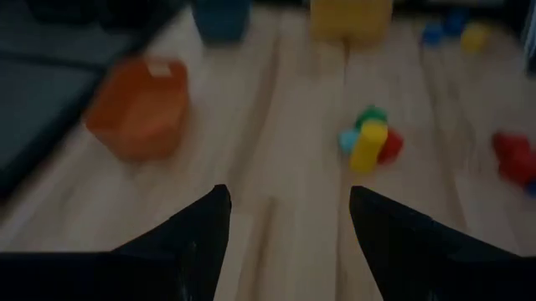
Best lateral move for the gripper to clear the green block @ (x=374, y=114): left.
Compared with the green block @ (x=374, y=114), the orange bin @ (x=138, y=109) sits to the left in the photo.
